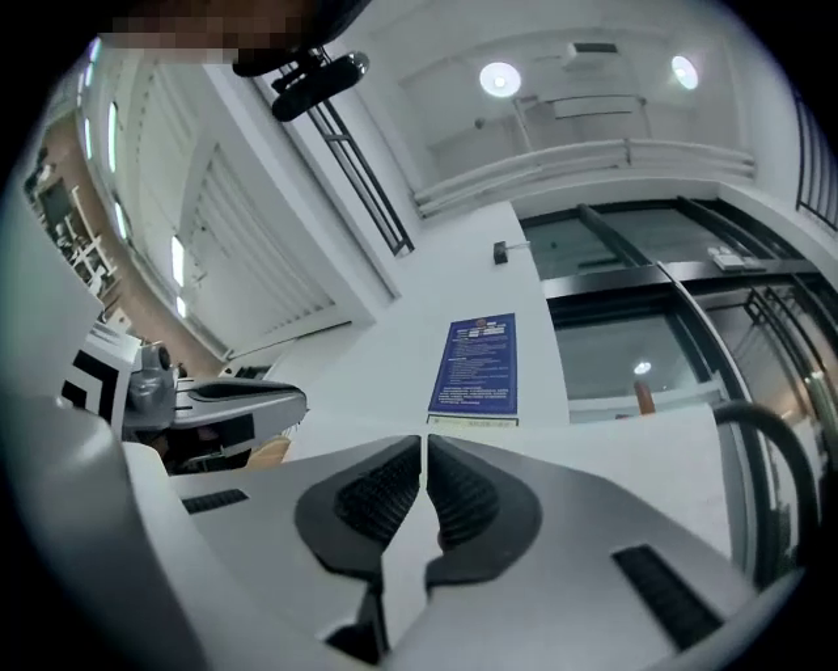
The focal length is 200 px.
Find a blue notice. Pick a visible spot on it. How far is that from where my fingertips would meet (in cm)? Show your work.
Where the fingertips would meet: pixel (412, 432), depth ≈ 10.7 cm
Blue notice: pixel (479, 364), depth ≈ 71.1 cm
Forward = object depth − fingertip depth = 71.1 − 10.7 = 60.4 cm
Right of the fingertips ≈ 21.1 cm
Down from the fingertips ≈ 4.2 cm
Total distance = √(forward² + right² + down²) = √(60.4² + 21.1² + 4.2²) = 64.1 cm
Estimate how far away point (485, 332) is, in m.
0.816
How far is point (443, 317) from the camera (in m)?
1.034
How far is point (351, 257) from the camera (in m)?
1.231
